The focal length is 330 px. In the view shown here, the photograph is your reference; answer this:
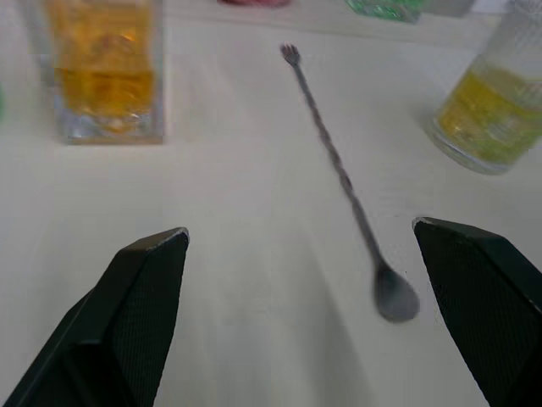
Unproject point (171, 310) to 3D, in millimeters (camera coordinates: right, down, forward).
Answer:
(-25, 27, 84)

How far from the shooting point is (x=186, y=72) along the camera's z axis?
0.810 feet

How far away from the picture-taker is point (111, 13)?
0.474 feet

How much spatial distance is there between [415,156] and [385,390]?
165 millimetres

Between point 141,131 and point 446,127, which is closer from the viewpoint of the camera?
point 141,131

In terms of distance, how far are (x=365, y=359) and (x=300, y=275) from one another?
0.043m

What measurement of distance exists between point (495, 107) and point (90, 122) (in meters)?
0.255

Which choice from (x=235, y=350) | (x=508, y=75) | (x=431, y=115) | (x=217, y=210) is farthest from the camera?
(x=431, y=115)

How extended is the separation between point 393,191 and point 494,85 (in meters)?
0.107

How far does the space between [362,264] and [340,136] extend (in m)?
0.105

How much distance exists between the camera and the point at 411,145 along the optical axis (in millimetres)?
247

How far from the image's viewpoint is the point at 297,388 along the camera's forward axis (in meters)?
0.121

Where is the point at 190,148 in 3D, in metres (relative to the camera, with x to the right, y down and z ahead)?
(-0.047, -0.031, 0.192)

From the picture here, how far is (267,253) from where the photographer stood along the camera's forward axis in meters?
0.157

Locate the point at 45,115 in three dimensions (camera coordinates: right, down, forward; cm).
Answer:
(-12.6, -4.9, 18.3)

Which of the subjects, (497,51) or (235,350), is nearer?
(235,350)

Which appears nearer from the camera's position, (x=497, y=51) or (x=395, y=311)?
(x=395, y=311)

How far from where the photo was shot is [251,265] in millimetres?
151

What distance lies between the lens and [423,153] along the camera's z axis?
0.802 feet

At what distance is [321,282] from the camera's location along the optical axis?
0.152 metres

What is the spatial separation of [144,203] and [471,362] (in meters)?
0.141

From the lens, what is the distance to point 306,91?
264 mm

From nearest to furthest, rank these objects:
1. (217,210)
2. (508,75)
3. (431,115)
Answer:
(217,210)
(508,75)
(431,115)
